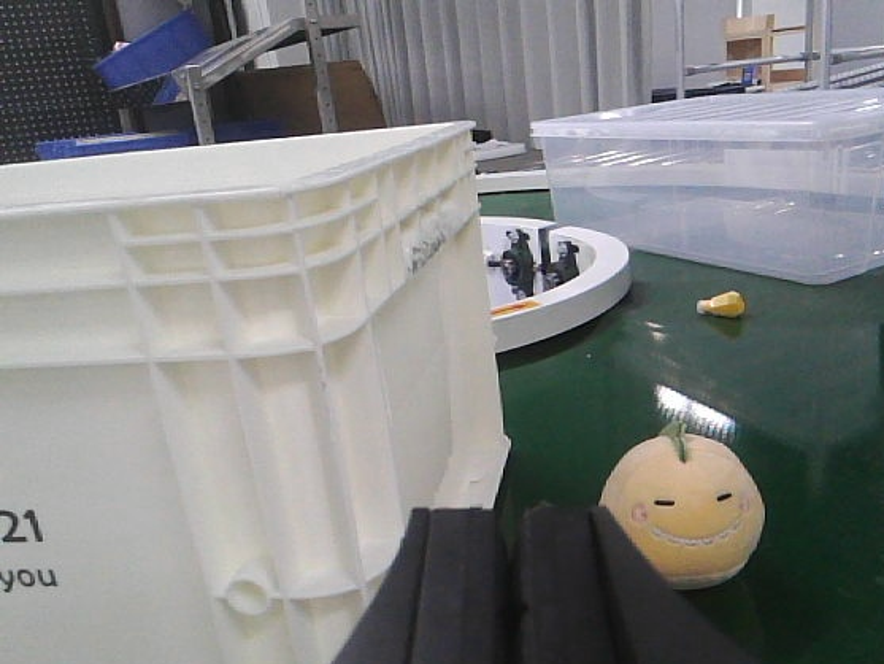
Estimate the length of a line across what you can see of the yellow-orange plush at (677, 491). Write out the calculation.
Real span ≈ 7.1 cm
Edges: (637, 445), (743, 567)
Span in pixels = √((743 - 637)² + (567 - 445)²) = 162 px
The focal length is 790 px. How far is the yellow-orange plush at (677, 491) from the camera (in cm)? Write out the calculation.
Distance = focal length · real span / span in pixels = 790 · 7.1 / 162 = 34.6 cm
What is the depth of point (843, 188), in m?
0.812
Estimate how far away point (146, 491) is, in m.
0.272
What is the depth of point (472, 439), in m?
0.505
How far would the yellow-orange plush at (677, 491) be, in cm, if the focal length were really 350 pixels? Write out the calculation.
Distance = focal length · real span / span in pixels = 350 · 7.1 / 162 = 15.3 cm
